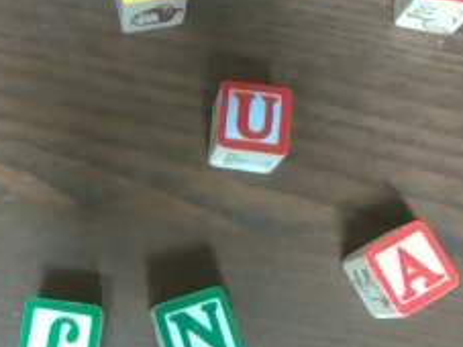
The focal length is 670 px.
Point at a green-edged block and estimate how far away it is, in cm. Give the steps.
Location: (200, 341)
Edge pixels: (160, 345), (233, 321)
Apparent size = sqrt((233 - 160)^2 + (345 - 321)^2) = 77 px
True size: about 3.0 cm
Distance = focal length * true size / apparent size = 670 * 3.0 / 77 = 26.1 cm
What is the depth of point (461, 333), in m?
0.29
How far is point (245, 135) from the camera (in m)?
0.28
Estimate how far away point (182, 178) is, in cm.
30.3
